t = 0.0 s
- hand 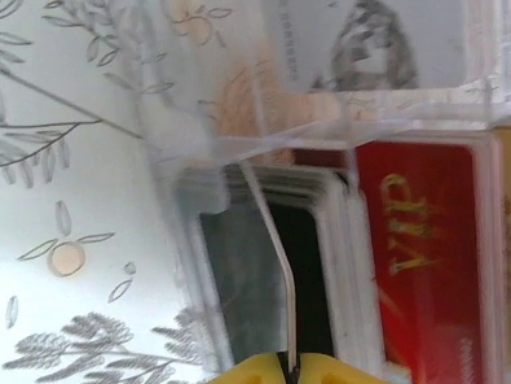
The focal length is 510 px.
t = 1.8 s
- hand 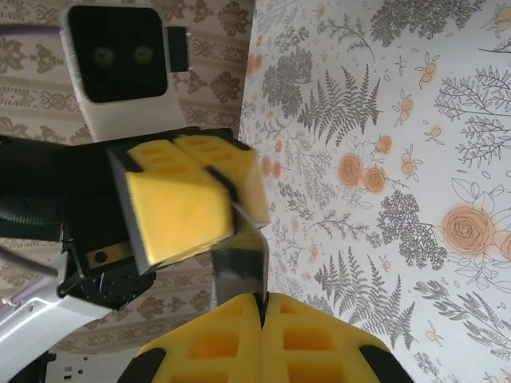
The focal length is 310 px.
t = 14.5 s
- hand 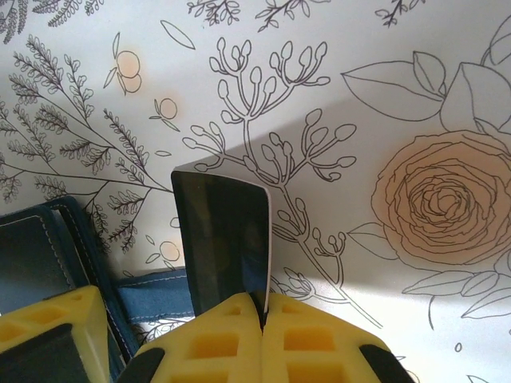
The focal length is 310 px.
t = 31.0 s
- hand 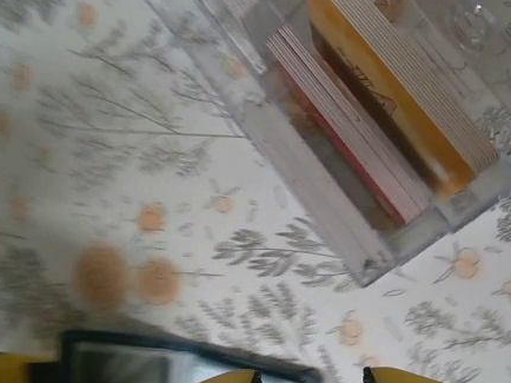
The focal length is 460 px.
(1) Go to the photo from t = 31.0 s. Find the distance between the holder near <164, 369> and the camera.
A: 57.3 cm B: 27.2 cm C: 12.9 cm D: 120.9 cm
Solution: B
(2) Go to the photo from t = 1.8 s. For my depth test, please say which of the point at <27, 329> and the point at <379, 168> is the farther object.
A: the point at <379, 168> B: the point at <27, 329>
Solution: A
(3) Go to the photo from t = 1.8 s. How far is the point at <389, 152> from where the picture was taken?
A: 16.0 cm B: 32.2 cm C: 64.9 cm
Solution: B
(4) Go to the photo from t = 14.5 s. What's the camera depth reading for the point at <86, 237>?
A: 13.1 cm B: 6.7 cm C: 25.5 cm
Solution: A
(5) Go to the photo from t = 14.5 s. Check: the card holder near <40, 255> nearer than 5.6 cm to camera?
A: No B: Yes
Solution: A
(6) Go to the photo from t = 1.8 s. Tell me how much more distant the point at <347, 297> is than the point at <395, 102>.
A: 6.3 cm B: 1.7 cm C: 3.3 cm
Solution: A
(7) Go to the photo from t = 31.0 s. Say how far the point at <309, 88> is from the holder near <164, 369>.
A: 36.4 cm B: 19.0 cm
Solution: B
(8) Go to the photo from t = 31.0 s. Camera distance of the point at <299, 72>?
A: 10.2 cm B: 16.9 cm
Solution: B
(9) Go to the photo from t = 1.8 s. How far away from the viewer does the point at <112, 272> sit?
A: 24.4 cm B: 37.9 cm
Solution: A
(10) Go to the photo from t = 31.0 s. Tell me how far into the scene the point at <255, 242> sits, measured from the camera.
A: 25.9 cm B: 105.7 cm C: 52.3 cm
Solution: A
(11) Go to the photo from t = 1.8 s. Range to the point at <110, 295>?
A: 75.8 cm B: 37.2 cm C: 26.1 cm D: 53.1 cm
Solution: C
